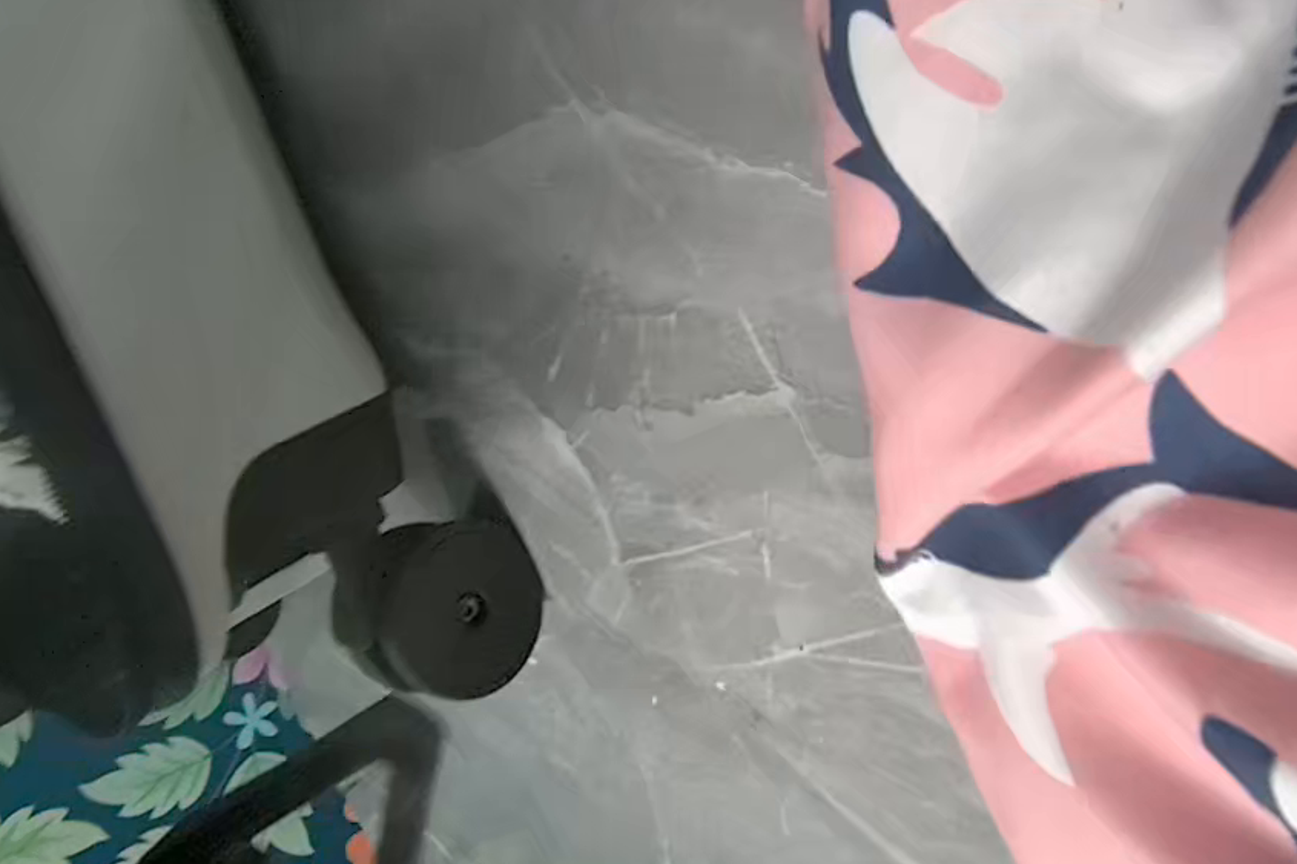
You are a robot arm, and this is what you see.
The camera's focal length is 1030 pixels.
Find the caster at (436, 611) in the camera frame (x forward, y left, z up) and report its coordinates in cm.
34.5, 10.3, -6.0
